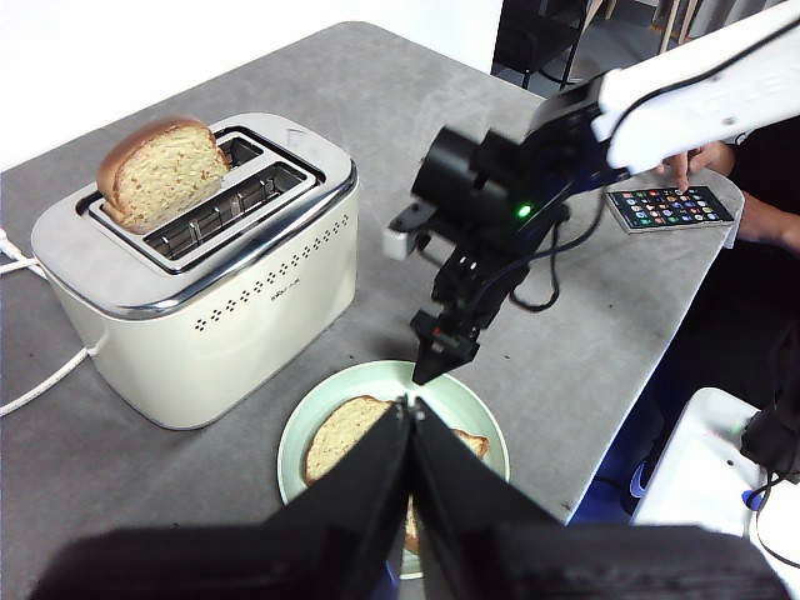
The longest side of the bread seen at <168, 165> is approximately 10.3 cm.
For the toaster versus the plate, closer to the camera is the toaster.
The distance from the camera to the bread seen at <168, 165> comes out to 44.9 cm.
